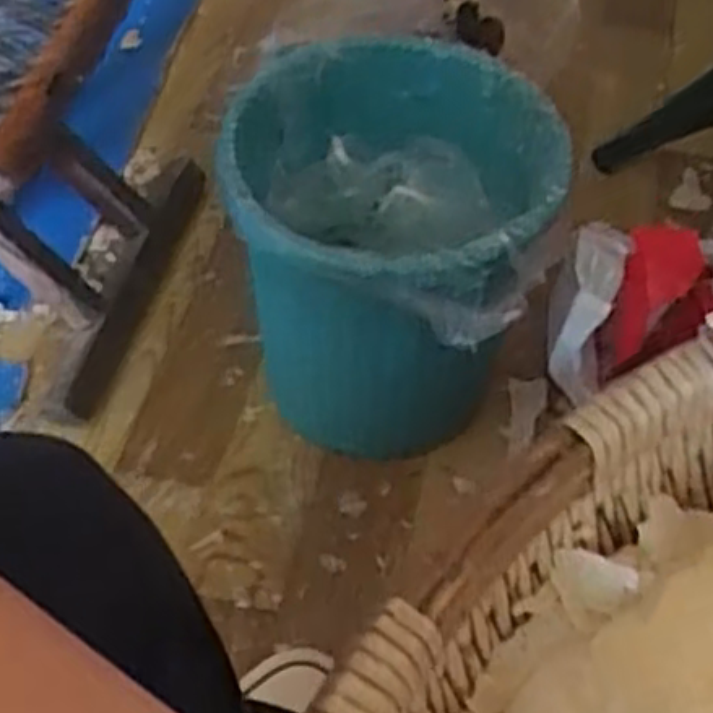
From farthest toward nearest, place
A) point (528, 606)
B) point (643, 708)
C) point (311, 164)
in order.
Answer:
point (311, 164) > point (528, 606) > point (643, 708)

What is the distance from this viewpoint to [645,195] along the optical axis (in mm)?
1149

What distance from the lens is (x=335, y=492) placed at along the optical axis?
936 mm

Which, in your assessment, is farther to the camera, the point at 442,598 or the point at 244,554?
the point at 244,554

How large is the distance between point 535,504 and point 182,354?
71.6 centimetres

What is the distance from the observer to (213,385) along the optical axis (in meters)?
0.999

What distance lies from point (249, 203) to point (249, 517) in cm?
29.5

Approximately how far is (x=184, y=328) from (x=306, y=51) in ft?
1.089

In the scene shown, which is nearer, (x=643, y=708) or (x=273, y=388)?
(x=643, y=708)

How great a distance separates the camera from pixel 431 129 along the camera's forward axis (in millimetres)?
868

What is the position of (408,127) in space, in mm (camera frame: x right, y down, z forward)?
(42, -187, 867)

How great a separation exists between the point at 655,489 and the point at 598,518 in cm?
2.8

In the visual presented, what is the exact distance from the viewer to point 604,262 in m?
0.805

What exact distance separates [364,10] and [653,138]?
35.2cm

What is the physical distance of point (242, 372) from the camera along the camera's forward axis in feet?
3.263

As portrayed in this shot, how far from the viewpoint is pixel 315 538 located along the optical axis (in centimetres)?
91.0

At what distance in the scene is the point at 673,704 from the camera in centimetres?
39.8

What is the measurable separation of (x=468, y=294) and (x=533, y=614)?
310mm

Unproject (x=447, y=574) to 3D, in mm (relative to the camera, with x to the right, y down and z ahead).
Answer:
(31, 74, 358)

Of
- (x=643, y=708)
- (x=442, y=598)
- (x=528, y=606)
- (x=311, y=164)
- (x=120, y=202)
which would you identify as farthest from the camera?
(x=120, y=202)

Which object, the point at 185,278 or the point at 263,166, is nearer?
the point at 263,166

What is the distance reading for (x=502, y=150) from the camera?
854 millimetres

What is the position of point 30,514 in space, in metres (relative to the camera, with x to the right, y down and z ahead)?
(-0.109, 0.053, 0.351)
